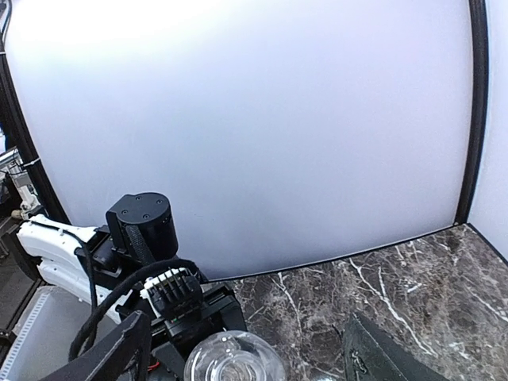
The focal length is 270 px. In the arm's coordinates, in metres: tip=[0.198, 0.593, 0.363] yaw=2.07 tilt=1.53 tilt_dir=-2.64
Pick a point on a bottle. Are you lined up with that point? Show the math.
Bottle: pixel (232, 355)
Spot straight below the gripper: below the image
Gap right in the image ≈ -0.021 m
Gap up in the image ≈ 0.023 m
Image right, in the arm's axes = (cos(yaw), sin(yaw)) = (cos(2.07), sin(2.07)) = (-0.479, 0.878)
Image up, in the arm's axes = (-sin(yaw), cos(yaw)) = (-0.878, -0.479)
Move = gap right × image right + gap up × image up = -0.021 × (-0.479, 0.878) + 0.023 × (-0.878, -0.479) = (-0.010, -0.029) m
Target = tip + move = (0.198, 0.593) + (-0.010, -0.029) = (0.188, 0.564) m
Length of the move = √((-0.010)² + (-0.029)²) = 0.031 m
Lined up (within 0.02 m)? 0.031 ≥ 0.02, so no
